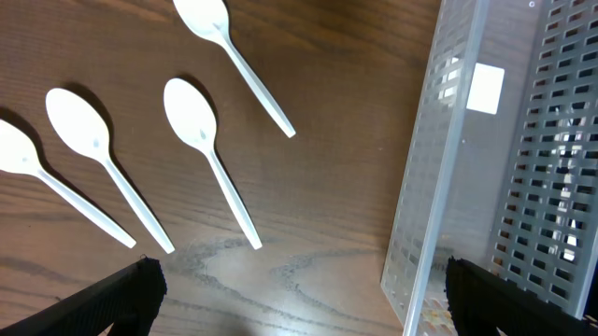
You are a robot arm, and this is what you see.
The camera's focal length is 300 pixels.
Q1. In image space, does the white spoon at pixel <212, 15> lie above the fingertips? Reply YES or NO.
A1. YES.

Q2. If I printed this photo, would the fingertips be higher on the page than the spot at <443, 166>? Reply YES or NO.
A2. NO.

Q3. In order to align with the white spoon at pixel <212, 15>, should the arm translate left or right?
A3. left

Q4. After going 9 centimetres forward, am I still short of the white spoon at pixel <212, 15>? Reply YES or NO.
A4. YES.

